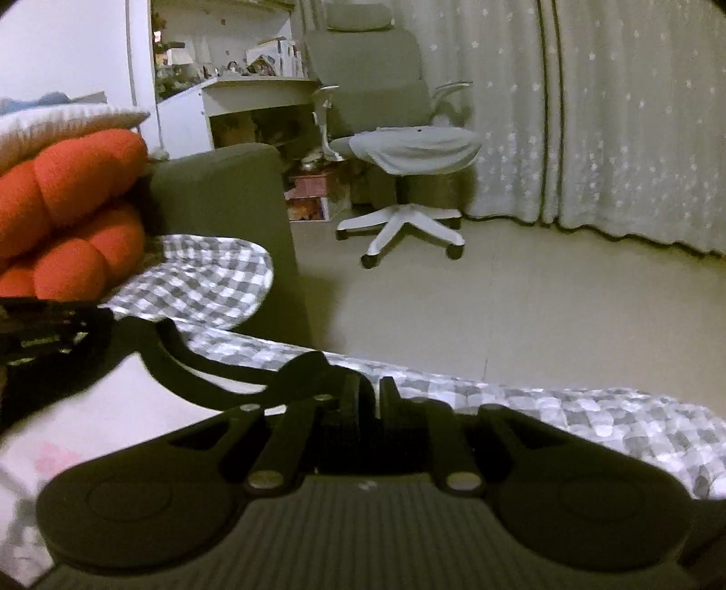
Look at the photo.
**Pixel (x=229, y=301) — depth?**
Roughly 398 mm

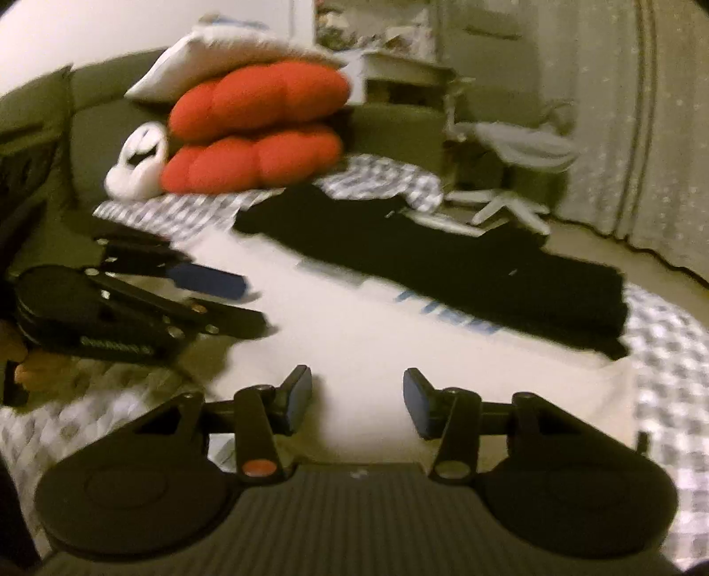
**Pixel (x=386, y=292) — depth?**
Roughly 250 mm

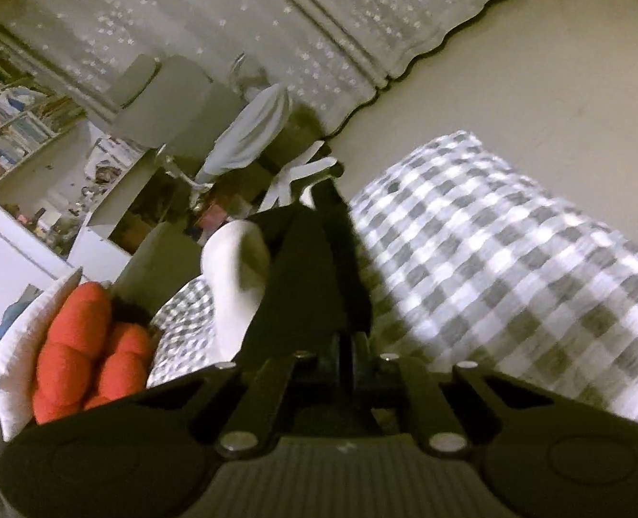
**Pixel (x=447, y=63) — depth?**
Roughly 1327 mm

